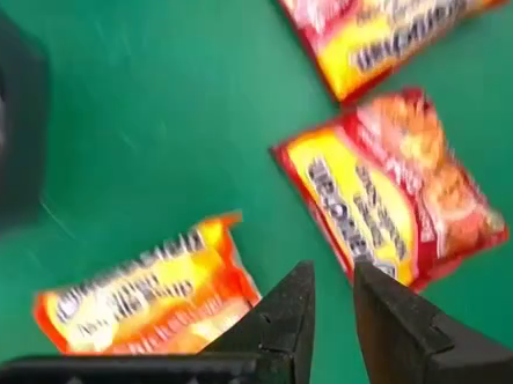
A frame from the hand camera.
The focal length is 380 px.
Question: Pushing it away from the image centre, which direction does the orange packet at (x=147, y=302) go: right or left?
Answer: left

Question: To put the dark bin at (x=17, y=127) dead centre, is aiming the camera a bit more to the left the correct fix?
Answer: yes

